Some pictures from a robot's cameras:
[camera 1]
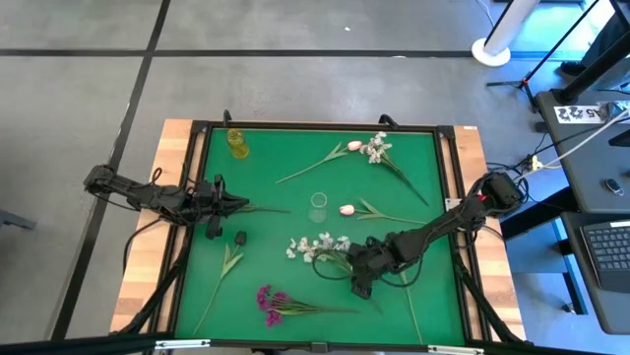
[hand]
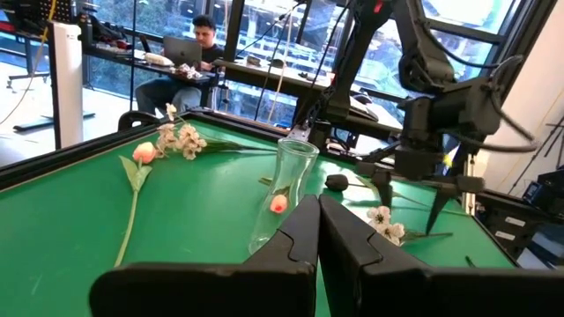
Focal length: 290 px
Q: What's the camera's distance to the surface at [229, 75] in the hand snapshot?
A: ~116.4 cm.
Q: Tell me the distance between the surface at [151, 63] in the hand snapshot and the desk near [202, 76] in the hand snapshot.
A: ~41.2 cm.
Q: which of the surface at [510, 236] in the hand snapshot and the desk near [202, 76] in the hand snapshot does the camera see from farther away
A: The desk near [202, 76] in the hand snapshot.
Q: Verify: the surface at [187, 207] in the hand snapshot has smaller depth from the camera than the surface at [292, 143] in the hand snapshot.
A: No.
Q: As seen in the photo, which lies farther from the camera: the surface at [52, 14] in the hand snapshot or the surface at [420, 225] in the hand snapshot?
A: The surface at [52, 14] in the hand snapshot.
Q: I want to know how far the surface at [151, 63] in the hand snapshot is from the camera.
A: ~226.6 cm.
